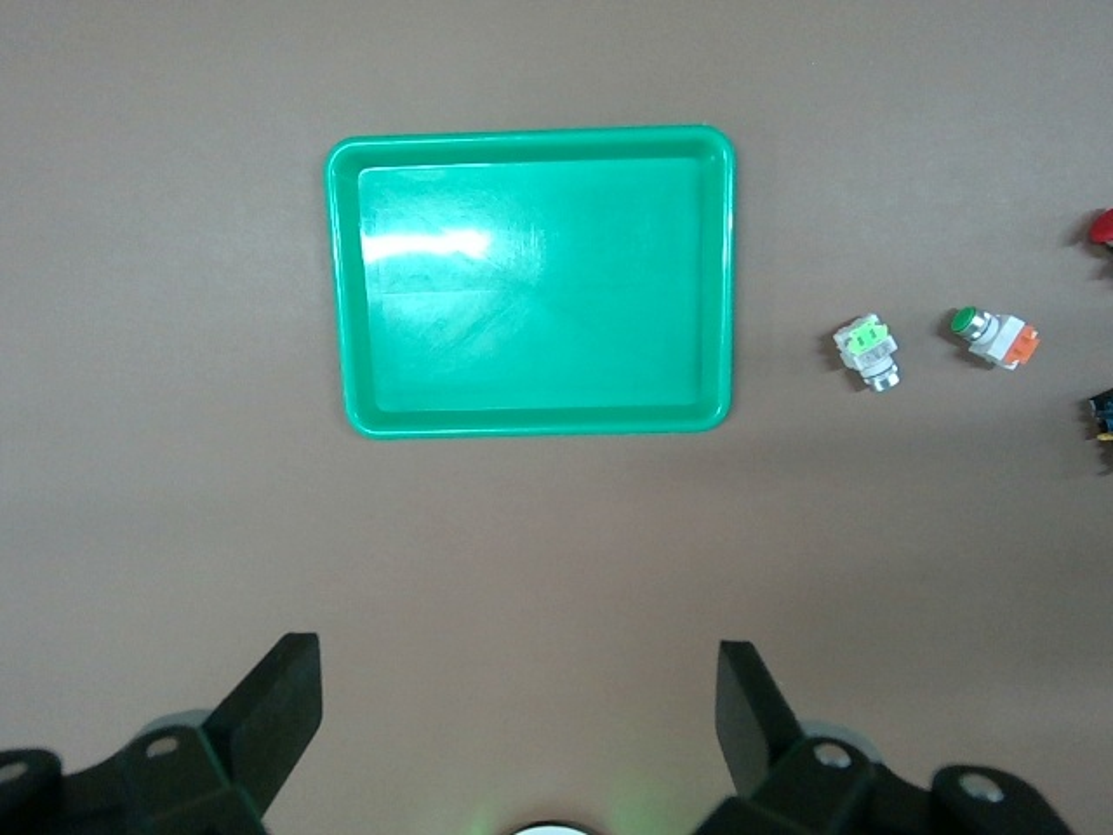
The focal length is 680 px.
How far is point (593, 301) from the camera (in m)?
0.591
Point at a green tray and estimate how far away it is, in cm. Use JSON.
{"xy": [534, 279], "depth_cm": 58.8}
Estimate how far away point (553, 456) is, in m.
0.619
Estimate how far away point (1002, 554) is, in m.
0.634
